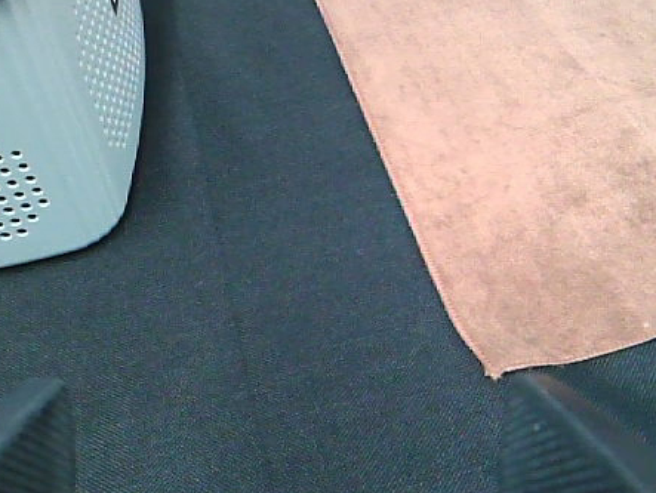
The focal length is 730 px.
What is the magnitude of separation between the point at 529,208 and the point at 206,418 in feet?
0.784

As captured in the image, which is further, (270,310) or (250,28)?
(250,28)

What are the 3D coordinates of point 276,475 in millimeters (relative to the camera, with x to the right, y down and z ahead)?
(-26, 113, 362)

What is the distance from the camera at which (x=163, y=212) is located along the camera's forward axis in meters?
0.475

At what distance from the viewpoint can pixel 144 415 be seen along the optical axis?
15.15 inches

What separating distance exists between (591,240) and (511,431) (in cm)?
36.1

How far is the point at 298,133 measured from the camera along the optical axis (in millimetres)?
518

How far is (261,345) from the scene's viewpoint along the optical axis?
409 millimetres

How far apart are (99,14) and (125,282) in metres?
0.160

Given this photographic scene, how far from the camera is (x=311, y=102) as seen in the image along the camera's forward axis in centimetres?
53.9

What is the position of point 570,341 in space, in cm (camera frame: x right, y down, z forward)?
(13.2, 5.2, 40.9)

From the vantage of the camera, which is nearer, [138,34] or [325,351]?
[325,351]

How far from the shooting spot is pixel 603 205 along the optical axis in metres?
0.468

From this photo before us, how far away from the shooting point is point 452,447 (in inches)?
14.49

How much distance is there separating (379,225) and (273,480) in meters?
0.174

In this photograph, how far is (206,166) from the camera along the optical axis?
50.2cm

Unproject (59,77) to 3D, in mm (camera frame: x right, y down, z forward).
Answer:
(-135, -85, 362)

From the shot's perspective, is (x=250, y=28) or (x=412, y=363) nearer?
(x=412, y=363)

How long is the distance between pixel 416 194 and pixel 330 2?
9.10 inches

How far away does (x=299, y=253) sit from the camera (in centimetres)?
44.9

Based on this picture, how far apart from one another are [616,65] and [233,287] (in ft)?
1.077
